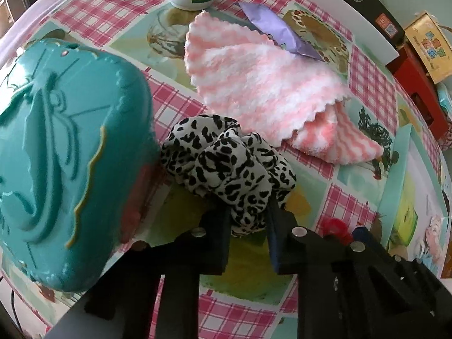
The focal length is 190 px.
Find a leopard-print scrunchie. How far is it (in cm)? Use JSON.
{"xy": [228, 163], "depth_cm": 9.4}
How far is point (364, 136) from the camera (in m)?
0.18
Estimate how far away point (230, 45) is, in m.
0.15
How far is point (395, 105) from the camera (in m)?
0.26
